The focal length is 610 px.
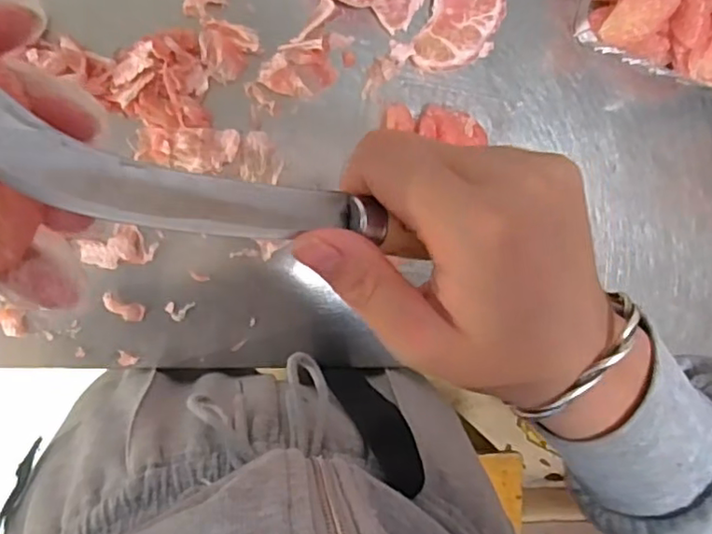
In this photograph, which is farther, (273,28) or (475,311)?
(273,28)

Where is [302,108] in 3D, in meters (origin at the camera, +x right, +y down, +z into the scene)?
(-0.043, -0.127, 0.481)

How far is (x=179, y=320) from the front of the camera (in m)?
0.486

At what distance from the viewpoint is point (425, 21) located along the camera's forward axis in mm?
493

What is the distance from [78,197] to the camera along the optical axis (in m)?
0.149

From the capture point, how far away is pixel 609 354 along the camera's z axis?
0.224m

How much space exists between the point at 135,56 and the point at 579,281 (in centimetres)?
36.2

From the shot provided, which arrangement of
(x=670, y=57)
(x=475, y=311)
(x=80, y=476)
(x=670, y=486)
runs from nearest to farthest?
(x=475, y=311) → (x=670, y=486) → (x=80, y=476) → (x=670, y=57)

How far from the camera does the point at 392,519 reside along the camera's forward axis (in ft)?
0.781

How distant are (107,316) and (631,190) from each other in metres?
0.460

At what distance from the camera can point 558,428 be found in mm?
240

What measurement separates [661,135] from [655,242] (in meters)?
0.096

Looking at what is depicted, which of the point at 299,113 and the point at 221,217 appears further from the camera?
the point at 299,113

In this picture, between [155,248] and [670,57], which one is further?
[670,57]

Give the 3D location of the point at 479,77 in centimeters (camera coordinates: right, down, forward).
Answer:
(10.5, -16.1, 51.4)

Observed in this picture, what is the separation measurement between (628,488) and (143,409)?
0.294m

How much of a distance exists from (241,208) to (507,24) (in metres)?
0.420

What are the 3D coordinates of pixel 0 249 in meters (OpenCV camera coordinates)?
(-0.092, -0.005, 0.155)

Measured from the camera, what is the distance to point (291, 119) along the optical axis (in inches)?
18.93

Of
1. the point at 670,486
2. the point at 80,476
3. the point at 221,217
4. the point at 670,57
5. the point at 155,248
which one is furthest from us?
the point at 670,57

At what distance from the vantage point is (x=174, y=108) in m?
0.455

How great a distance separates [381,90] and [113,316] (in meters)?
0.281

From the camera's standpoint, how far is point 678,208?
56.4 centimetres
